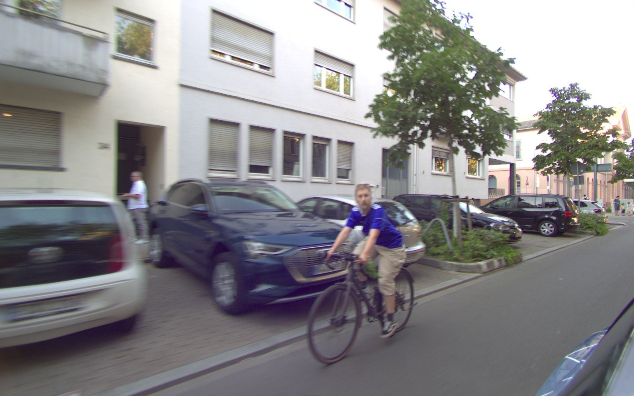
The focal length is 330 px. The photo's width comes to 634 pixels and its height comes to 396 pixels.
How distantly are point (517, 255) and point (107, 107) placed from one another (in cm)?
1048

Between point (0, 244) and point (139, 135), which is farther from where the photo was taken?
point (139, 135)

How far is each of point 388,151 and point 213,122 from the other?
17.6 feet

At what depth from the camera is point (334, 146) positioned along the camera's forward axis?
13.2m

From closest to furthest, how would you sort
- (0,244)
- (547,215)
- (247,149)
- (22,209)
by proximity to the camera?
(0,244)
(22,209)
(247,149)
(547,215)

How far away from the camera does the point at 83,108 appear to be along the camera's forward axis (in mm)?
7844

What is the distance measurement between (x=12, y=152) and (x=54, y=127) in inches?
37.7

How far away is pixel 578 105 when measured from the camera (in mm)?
15291

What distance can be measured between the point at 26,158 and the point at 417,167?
50.4ft

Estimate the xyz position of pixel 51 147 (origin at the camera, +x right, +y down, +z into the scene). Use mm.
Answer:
(-6000, -1031, 7522)

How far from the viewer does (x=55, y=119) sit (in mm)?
7558

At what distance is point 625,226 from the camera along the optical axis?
17278mm

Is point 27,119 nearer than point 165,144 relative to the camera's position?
Yes

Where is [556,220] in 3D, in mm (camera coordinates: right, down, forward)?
(9456, 988, 12695)

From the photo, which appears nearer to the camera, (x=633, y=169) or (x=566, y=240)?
(x=566, y=240)

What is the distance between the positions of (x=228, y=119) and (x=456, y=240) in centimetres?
740

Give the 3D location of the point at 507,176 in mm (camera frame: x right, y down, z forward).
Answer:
(21880, -1948, 36924)

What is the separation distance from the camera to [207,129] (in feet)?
32.1

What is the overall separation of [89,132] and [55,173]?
1.17 meters

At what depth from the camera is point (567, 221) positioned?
1249 centimetres

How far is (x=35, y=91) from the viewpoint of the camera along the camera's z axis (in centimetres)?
726

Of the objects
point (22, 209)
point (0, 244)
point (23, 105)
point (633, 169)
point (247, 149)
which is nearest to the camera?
point (0, 244)

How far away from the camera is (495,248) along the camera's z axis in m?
7.64
